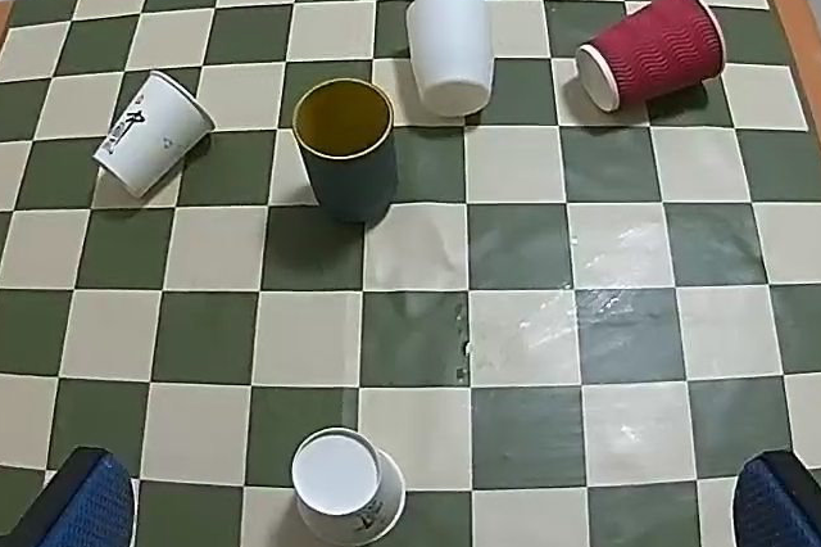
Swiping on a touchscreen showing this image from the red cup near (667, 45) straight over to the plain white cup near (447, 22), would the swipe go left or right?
Left
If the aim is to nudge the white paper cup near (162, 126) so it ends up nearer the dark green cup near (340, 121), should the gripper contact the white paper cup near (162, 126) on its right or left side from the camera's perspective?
Left
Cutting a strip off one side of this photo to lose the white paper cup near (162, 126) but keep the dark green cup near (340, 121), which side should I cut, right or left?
Left
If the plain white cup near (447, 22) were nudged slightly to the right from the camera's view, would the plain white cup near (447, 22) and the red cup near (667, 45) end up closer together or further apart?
Closer together
